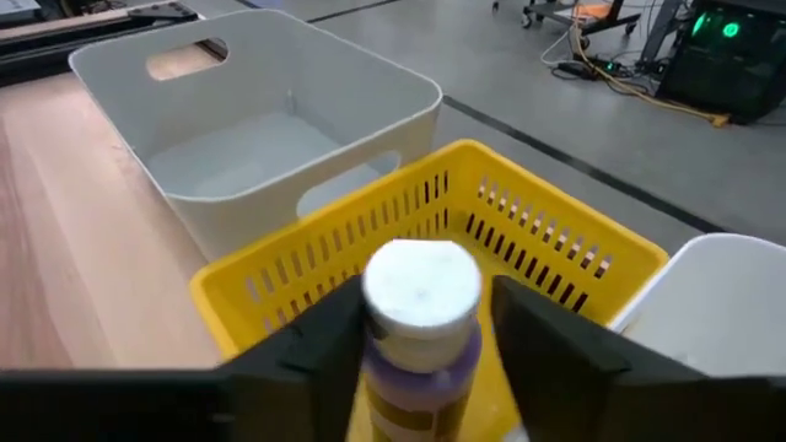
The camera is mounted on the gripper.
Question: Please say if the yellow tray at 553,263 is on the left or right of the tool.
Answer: right

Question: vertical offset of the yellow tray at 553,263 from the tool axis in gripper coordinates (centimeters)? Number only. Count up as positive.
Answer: -3.1

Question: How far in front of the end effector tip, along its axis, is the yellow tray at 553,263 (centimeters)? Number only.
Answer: 7.9

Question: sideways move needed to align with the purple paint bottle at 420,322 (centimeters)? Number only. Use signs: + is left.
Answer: +0.5

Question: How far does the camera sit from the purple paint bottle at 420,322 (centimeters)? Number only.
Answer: 8.2

